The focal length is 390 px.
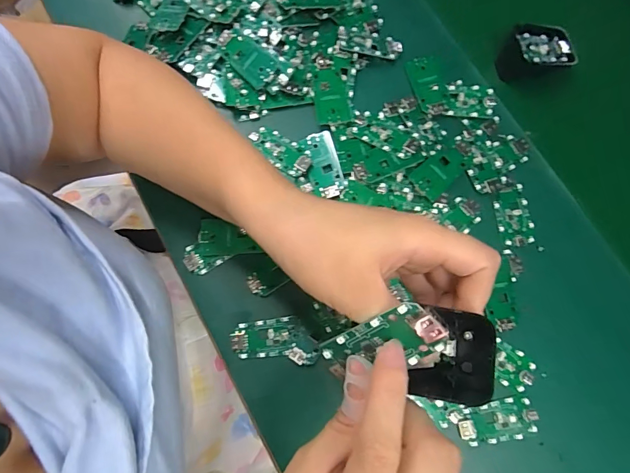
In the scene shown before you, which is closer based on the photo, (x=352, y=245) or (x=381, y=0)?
(x=352, y=245)

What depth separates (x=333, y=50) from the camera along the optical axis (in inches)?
14.75

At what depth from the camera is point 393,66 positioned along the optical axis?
1.276 ft

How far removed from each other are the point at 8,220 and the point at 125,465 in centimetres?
11.4

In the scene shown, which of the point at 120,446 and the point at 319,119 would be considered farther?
the point at 319,119

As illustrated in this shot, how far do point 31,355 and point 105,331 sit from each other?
1.63 inches

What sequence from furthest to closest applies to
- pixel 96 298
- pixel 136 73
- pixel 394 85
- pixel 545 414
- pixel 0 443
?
1. pixel 394 85
2. pixel 545 414
3. pixel 136 73
4. pixel 96 298
5. pixel 0 443

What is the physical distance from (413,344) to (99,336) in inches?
5.98

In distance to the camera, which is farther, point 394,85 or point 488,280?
point 394,85

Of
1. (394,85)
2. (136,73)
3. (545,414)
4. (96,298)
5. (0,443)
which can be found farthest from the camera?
(394,85)

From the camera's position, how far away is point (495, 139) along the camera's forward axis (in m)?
0.370

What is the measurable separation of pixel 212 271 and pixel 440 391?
0.728 ft

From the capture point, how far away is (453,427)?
0.313 m

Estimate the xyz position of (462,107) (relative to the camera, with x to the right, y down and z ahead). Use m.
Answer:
(0.141, -0.123, 0.372)

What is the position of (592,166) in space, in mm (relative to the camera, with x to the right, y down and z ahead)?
(313, -79, 440)

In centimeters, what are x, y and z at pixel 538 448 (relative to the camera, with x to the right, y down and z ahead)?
(18.0, 17.0, 31.3)

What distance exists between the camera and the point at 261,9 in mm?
381

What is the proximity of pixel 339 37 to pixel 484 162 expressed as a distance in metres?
0.182

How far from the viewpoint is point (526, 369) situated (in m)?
0.326

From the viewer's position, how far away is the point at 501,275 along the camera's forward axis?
1.116 ft

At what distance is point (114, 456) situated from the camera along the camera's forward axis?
0.170 metres

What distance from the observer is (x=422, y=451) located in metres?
0.159

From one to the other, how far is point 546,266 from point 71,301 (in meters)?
0.355
